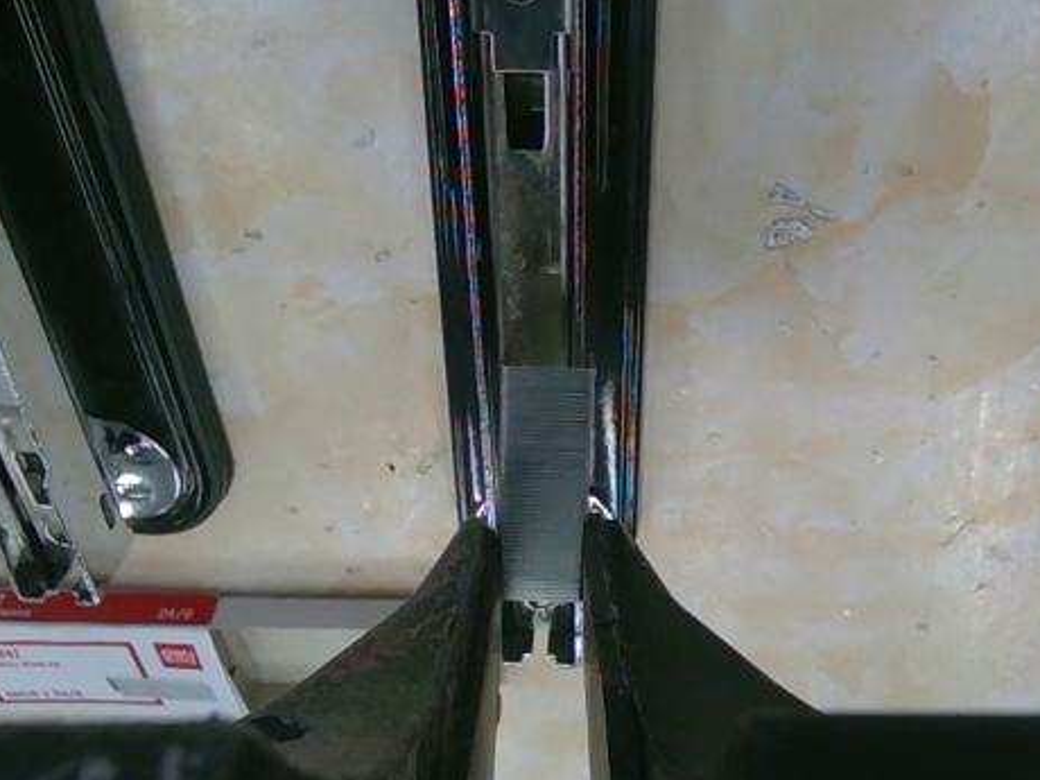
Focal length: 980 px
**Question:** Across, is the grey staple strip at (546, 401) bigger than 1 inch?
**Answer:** no

